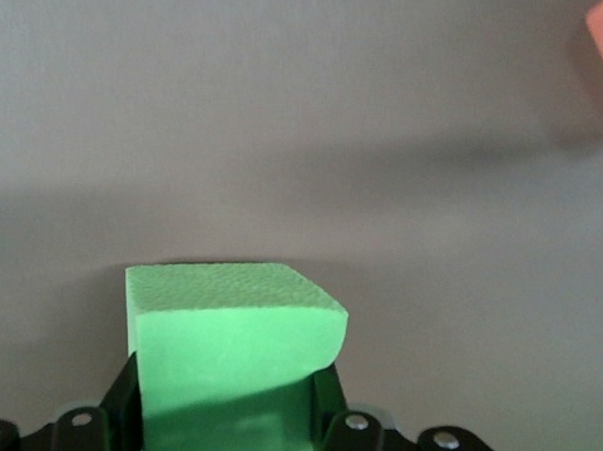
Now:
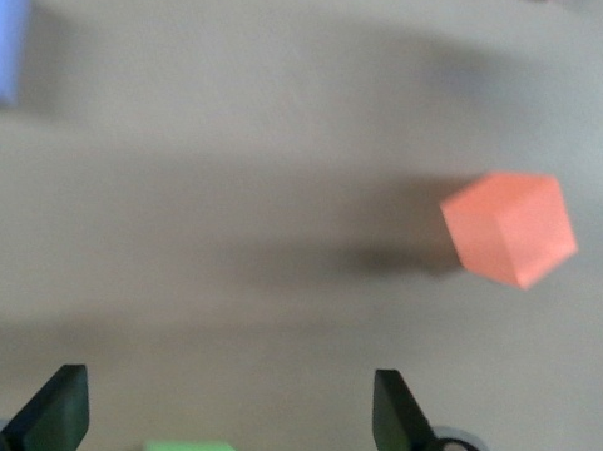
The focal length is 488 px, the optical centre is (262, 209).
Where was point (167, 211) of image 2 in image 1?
[61, 103]
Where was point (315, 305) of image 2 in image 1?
[367, 231]
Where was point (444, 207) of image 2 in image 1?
[595, 20]
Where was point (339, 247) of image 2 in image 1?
[395, 123]
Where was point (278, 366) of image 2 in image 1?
hidden
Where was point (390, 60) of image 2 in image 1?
out of view
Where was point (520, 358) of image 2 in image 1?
out of view
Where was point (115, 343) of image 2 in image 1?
[33, 336]
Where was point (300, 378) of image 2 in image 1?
[360, 354]
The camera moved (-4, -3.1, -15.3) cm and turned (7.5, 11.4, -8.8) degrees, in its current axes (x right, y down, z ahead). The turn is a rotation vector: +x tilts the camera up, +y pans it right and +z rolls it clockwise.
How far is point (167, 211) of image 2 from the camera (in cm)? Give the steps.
Same point in image 1: (61, 103)
Lens distortion: small
With the camera's turn undone = (61, 103) rotated by (-7.5, -11.4, 8.8) degrees = (-41, 121)
Disparity in x = -41 - 167 = -208 px
Pixels from centre = -41 - 262 = -303 px
Depth = (focal length * move right - pixels from centre * move ahead) / disparity = (488 * (-4) - (-303) * (-15.3)) / (-208) = (-1952 - 4635.9) / (-208) = -6587.9 / (-208) = 31.7 cm
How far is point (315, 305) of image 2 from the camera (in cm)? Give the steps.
Same point in image 1: (367, 231)
Lens distortion: small
With the camera's turn undone = (367, 231) rotated by (-7.5, -11.4, 8.8) degrees = (260, 303)
Disparity in x = 260 - 315 = -55 px
Pixels from centre = 260 - 262 = -2 px
Depth = (focal length * move right - pixels from centre * move ahead) / disparity = (488 * (-4) - (-2) * (-15.3)) / (-55) = (-1952 - 30.6) / (-55) = -1982.6 / (-55) = 36.0 cm
